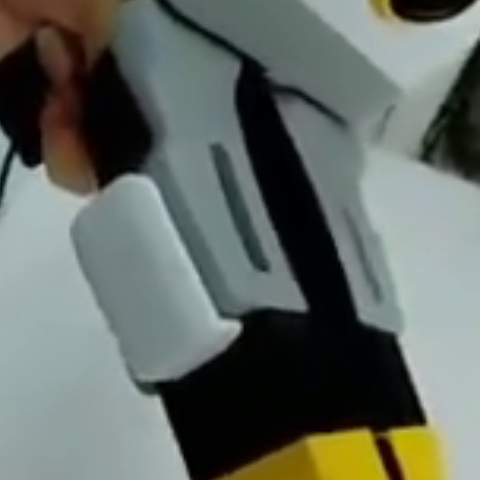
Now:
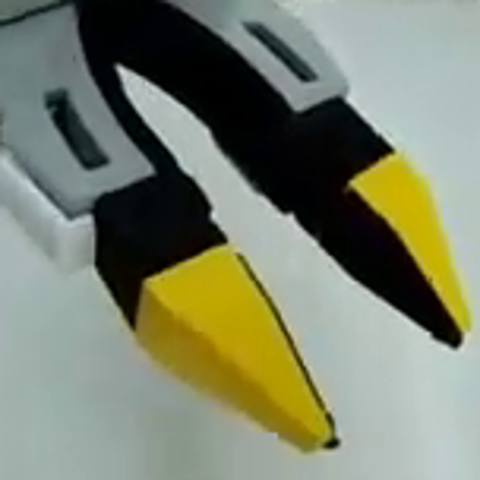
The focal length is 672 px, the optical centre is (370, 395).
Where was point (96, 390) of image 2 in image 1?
[69, 473]
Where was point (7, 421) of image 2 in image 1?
out of view
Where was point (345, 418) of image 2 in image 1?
out of view
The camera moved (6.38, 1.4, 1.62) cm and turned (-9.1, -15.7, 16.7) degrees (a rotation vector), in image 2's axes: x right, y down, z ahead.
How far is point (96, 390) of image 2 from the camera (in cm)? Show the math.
Match in image 1: (69, 473)
Lens distortion: too large to triangulate
Estimated depth ≈ 23.3 cm
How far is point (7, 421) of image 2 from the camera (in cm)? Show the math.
Match in image 1: out of view, so can't triangulate
Estimated depth ≈ 22.3 cm
